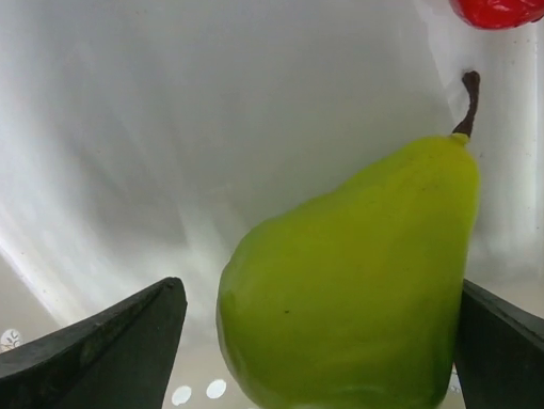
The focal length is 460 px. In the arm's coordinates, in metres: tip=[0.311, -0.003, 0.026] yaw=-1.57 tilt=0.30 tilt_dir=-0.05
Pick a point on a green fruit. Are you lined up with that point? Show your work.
Green fruit: pixel (339, 301)
Where the gripper would land: (312, 286)
Gap right in the picture ≈ 0.007 m
Gap up in the picture ≈ 0.018 m, after correcting for the viewing angle (in raw pixels, the point is below the landing spot)
Picture right, in the arm's axes = (cos(yaw), sin(yaw)) = (cos(-1.57), sin(-1.57)) = (0.001, -1.000)
Picture up, in the arm's axes = (-sin(yaw), cos(yaw)) = (1.000, 0.001)
Move = gap right * picture right + gap up * picture up = 0.007 * (0.001, -1.000) + 0.018 * (1.000, 0.001) = (0.018, -0.007) m
New position = tip + move = (0.311, -0.003) + (0.018, -0.007) = (0.329, -0.010) m
Distance to move = sqrt(0.018^2 + (-0.007)^2) = 0.019 m
Lined up (within 0.02 m)? 0.019 < 0.02, so yes
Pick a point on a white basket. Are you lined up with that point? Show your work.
White basket: pixel (108, 111)
Where the gripper would land: (312, 286)
Gap right in the picture ≈ -0.060 m
Gap up in the picture ≈ 0.052 m
Picture right, in the arm's axes = (cos(yaw), sin(yaw)) = (cos(-1.57), sin(-1.57)) = (0.001, -1.000)
Picture up, in the arm's axes = (-sin(yaw), cos(yaw)) = (1.000, 0.001)
Move = gap right * picture right + gap up * picture up = -0.060 * (0.001, -1.000) + 0.052 * (1.000, 0.001) = (0.052, 0.060) m
New position = tip + move = (0.311, -0.003) + (0.052, 0.060) = (0.363, 0.057) m
Distance to move = sqrt(0.052^2 + 0.060^2) = 0.079 m
Lined up (within 0.02 m)? 0.079 >= 0.02, so no
